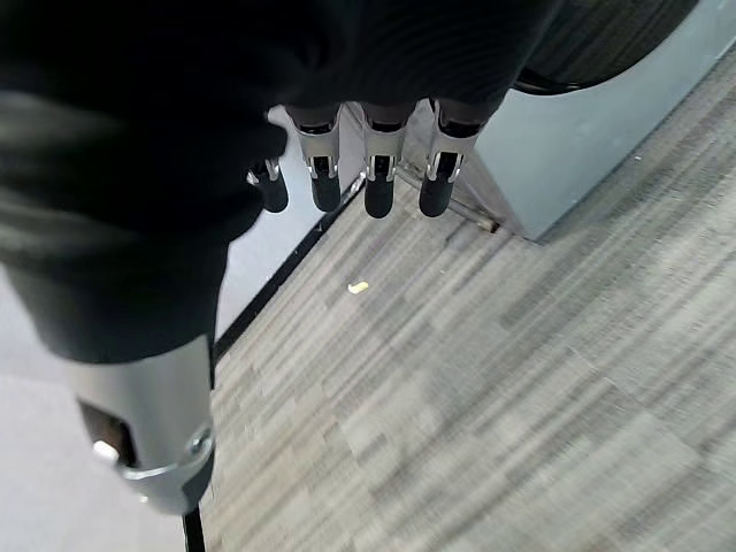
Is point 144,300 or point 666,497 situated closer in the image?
point 144,300

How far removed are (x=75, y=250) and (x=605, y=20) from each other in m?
0.55

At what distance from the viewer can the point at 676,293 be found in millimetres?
534

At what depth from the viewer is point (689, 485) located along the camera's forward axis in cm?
46.1

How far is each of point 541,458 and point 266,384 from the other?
71.5cm

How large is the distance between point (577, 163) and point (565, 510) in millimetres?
525

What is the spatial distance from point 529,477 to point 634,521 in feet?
0.44

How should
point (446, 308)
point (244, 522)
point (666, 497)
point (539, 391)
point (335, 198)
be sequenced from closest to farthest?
point (335, 198)
point (666, 497)
point (539, 391)
point (446, 308)
point (244, 522)

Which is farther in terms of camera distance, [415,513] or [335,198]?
[415,513]

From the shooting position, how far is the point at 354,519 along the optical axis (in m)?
0.74

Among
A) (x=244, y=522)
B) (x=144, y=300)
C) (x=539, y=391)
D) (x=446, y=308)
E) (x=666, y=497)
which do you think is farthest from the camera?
(x=244, y=522)

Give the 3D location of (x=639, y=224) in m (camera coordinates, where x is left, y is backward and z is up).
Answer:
(-0.469, -0.591, 0.113)

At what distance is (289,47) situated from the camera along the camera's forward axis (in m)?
0.06

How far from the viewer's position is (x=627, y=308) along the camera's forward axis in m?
0.57

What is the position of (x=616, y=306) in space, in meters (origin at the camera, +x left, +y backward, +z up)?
(-0.420, -0.576, -0.019)

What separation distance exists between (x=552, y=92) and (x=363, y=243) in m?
0.58

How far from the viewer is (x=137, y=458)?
0.253 ft

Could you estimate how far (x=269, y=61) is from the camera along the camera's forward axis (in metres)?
0.06

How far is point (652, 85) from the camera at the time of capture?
524 mm

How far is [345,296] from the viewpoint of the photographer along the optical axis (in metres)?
0.96

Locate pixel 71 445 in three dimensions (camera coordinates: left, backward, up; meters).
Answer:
(0.726, -0.946, -0.393)

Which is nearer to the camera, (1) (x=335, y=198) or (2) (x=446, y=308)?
(1) (x=335, y=198)

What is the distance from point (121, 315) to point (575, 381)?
0.66 meters
